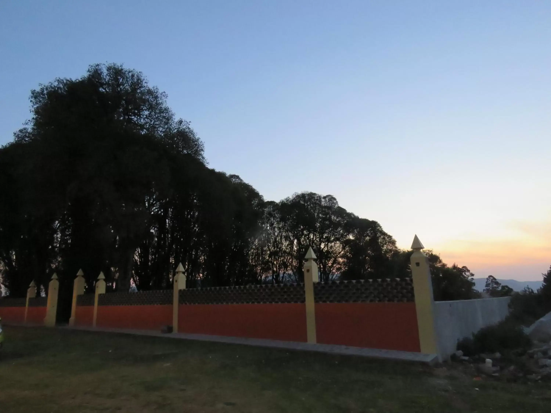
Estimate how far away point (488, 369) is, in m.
6.527
